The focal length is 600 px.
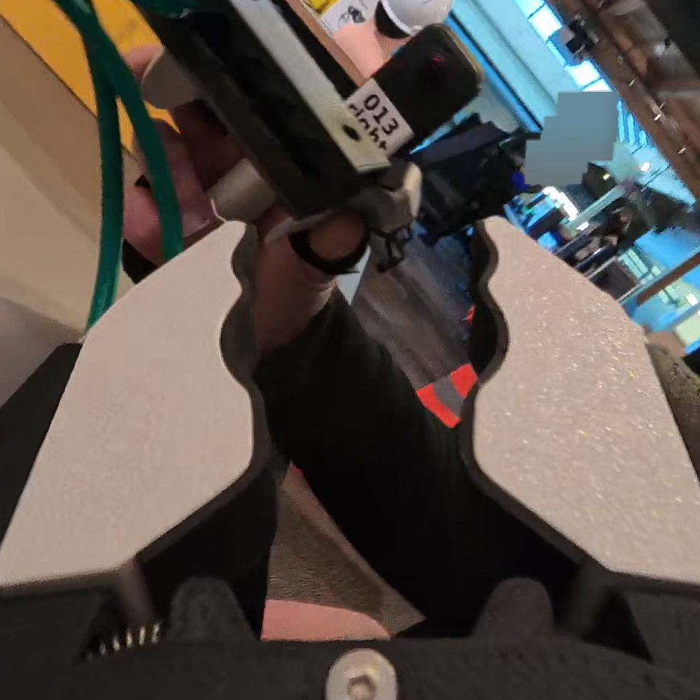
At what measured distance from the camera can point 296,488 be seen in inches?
62.99

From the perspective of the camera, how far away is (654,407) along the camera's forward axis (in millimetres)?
81

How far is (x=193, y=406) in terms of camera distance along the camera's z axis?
0.270 feet

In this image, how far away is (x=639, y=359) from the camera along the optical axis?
0.088 m

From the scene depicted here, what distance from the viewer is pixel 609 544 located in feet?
0.218

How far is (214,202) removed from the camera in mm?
259

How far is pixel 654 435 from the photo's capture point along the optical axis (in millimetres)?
77

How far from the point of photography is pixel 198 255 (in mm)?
110
